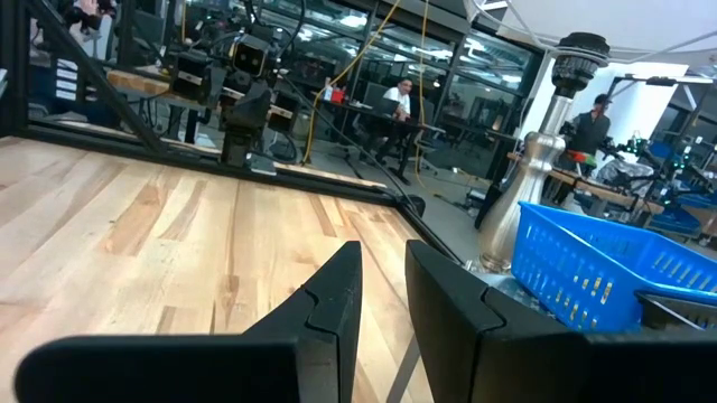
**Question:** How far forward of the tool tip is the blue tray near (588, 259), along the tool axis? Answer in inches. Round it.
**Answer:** Still 4 inches.

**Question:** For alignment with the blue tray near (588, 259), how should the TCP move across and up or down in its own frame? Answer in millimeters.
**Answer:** Go 130 millimeters to the right and 55 millimeters down.

